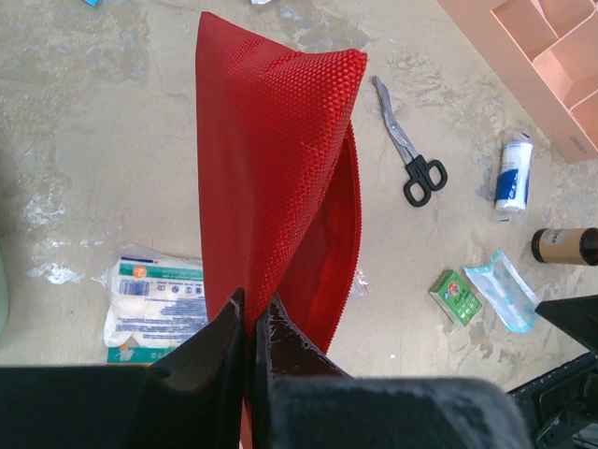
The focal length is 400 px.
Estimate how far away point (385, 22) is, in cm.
43.4
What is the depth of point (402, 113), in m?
0.439
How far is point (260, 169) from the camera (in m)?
0.113
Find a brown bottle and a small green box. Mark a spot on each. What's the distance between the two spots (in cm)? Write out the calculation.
Brown bottle: at (579, 247), depth: about 45.4 cm
Small green box: at (449, 292), depth: about 43.4 cm
Offset in the image plane: about 16.6 cm
Depth offset = 45.4 - 43.4 = 2.0 cm
Straight-line distance = sqrt(offset in the image plane^2 + depth offset^2) = sqrt(16.6^2 + 2.0^2) = 16.7 cm
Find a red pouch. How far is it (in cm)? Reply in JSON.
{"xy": [279, 192], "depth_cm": 10.9}
